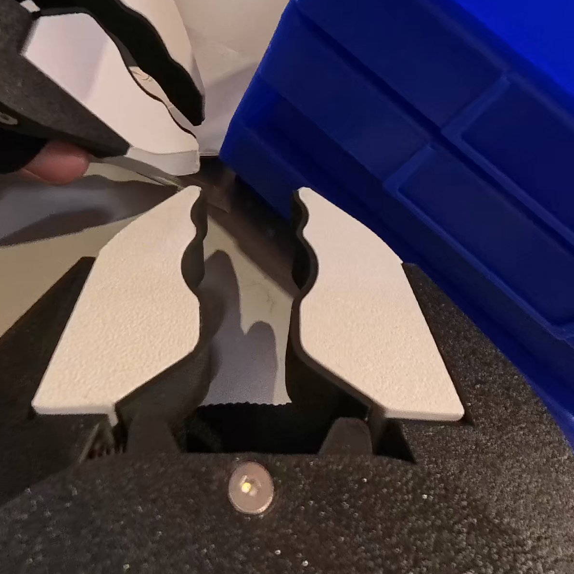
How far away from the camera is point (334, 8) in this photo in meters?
0.106

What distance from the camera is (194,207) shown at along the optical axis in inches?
4.33

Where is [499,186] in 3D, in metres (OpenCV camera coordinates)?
(0.065, -0.032, 0.123)

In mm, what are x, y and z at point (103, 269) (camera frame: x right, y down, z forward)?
(-43, -5, 87)

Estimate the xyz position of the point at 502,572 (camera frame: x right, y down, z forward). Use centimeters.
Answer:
(2.3, 3.1, 5.3)

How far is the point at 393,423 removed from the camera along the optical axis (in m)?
0.069

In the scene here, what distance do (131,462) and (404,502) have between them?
0.036 m

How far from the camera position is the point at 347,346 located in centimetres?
7.8

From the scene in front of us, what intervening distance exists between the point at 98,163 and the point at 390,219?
0.137 metres

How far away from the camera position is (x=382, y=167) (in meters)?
0.135

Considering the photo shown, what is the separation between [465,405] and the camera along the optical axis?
0.072 meters

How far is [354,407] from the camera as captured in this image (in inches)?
2.82

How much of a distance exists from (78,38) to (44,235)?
0.286ft

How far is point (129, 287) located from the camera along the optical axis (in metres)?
0.083

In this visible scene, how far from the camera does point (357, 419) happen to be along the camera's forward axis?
6.8 cm
